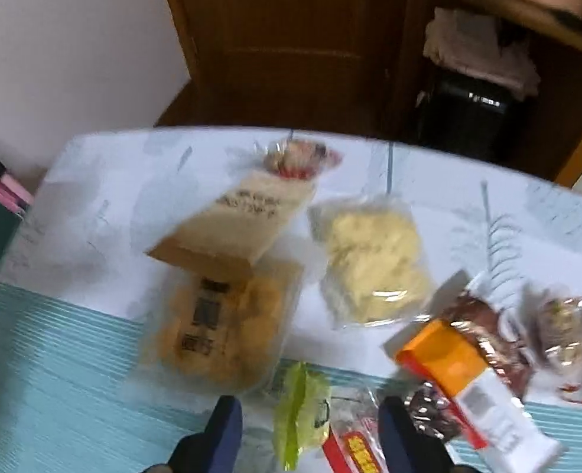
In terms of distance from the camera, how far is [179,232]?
0.685 ft

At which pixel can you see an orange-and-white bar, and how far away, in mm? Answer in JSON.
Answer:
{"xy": [474, 388], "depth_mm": 176}

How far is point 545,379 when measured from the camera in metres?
0.189

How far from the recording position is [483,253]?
0.245 metres

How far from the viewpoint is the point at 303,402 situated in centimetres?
14.7

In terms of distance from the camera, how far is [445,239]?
0.253m

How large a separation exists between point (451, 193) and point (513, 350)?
138 millimetres

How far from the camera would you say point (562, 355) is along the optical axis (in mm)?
175

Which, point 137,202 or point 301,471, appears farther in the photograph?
point 137,202

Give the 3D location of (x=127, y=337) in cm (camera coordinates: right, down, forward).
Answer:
(-11.9, 6.8, 23.5)

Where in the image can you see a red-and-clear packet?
(359, 459)

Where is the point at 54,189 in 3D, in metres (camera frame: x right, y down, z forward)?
(-0.257, -0.065, 0.334)

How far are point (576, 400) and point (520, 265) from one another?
11.2 centimetres

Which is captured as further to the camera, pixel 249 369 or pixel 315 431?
pixel 249 369

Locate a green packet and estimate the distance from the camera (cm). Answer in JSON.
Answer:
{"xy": [303, 412], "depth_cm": 14.6}

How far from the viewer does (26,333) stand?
0.246m

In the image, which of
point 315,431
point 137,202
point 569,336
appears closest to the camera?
point 315,431

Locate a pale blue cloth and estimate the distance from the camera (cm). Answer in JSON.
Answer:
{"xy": [43, 347], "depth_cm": 23.7}

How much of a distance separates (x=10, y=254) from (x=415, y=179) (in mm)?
398

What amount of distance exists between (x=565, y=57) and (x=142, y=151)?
0.829m

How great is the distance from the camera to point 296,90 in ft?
4.625
